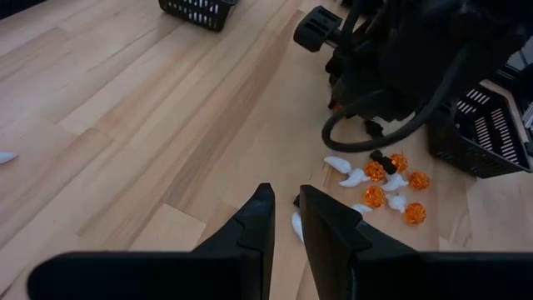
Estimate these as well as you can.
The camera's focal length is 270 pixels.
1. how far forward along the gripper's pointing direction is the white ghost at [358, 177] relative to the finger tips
6.8 in more.
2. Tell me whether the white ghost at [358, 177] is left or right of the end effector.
Right, as far as I can tell.
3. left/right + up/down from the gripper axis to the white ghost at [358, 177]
Go 3.5 in right and 2.9 in down.
